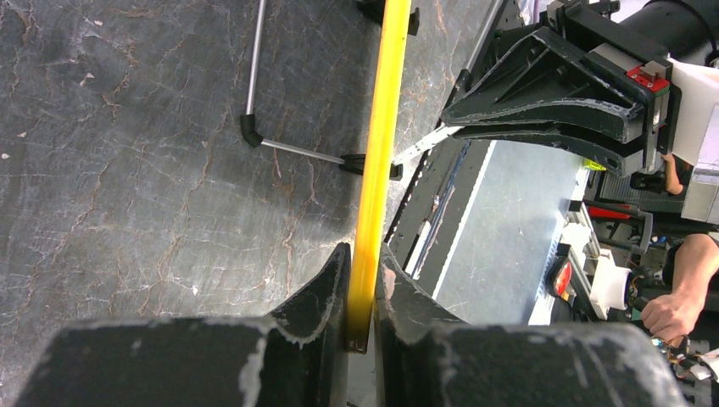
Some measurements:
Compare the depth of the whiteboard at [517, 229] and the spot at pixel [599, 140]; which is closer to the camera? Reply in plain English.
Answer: the spot at pixel [599, 140]
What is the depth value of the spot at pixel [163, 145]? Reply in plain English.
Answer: 0.243 metres from the camera.
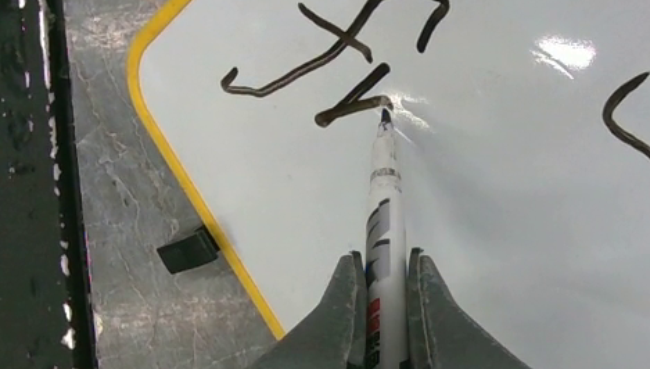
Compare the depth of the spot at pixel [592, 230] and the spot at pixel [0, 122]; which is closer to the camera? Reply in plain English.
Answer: the spot at pixel [592, 230]
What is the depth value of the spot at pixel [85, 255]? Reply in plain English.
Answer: 0.281 metres from the camera.
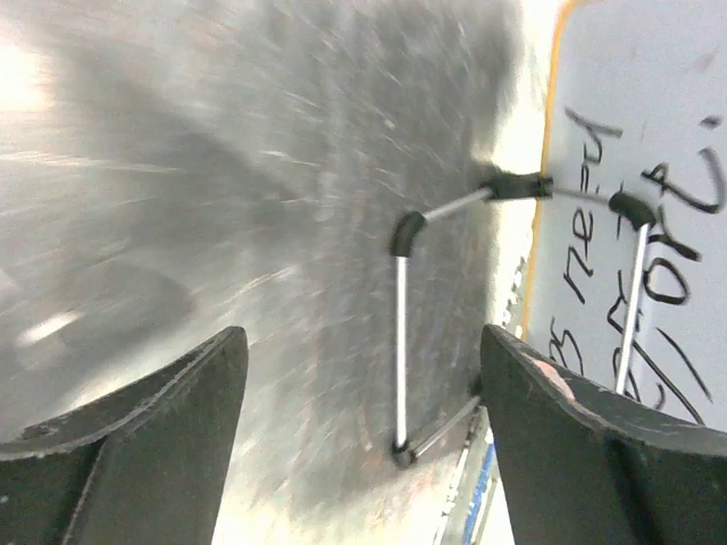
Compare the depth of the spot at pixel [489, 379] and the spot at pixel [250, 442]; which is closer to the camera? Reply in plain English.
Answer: the spot at pixel [489, 379]
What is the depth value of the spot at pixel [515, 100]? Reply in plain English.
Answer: 0.326 metres from the camera.
